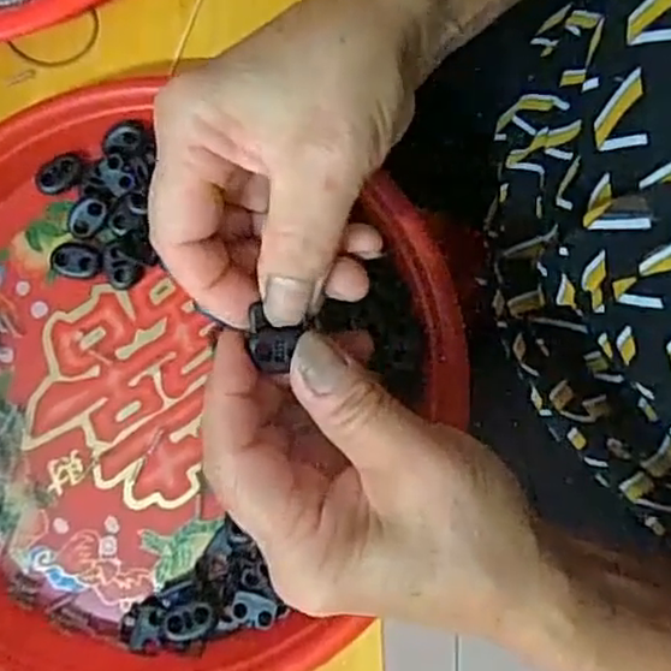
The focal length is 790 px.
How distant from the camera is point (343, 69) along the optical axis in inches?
8.45

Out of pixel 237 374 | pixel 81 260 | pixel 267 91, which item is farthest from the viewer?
pixel 81 260

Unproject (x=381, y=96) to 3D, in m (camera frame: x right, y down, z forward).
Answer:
(0.013, -0.069, 0.220)

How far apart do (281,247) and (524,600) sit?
12.1cm

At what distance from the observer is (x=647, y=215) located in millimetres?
232

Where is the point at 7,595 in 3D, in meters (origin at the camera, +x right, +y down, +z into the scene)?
(-0.129, 0.100, 0.331)

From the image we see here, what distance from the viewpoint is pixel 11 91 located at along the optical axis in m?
0.35

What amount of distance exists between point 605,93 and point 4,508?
0.909 feet

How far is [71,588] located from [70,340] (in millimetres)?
97

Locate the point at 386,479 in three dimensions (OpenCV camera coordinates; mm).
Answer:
(14, 40, 237)

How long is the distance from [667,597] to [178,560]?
0.18 metres

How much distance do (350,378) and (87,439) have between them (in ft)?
0.47

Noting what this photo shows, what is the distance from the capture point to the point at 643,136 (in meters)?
0.23

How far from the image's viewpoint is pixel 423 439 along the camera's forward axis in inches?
9.36

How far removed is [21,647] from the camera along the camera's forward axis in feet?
1.04

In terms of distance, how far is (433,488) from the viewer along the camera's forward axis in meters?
0.23

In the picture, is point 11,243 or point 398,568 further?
point 11,243

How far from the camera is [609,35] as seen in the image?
24.1 centimetres

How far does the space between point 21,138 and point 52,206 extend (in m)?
0.03

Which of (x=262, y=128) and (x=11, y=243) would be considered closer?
(x=262, y=128)

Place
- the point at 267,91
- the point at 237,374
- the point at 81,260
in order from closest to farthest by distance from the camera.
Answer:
the point at 267,91, the point at 237,374, the point at 81,260

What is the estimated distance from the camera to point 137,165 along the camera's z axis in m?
0.33

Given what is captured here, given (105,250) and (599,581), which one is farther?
(105,250)
